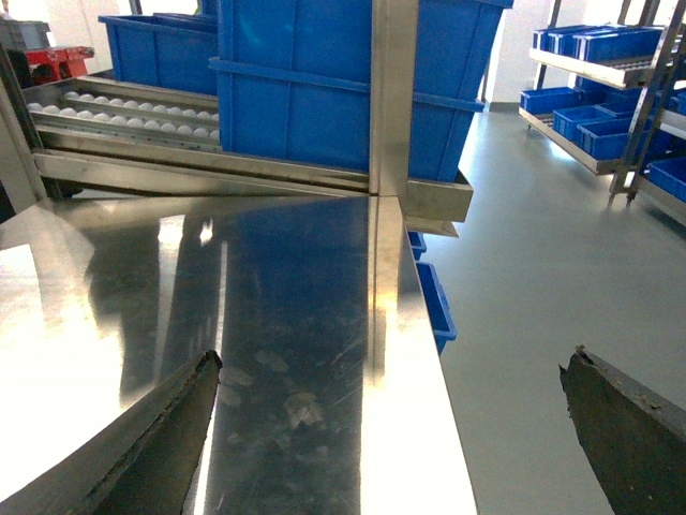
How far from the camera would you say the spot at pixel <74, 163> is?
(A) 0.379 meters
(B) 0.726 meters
(B)
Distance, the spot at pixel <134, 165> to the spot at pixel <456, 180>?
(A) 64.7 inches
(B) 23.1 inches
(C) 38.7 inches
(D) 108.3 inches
(B)
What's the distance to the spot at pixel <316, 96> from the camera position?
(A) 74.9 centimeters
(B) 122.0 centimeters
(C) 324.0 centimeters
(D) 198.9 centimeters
(A)
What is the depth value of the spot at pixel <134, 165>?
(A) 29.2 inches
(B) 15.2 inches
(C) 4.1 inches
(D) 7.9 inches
(A)
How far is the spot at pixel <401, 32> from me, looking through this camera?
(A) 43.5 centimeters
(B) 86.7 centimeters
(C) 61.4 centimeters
(C)
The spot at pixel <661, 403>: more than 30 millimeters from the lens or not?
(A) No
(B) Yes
(B)
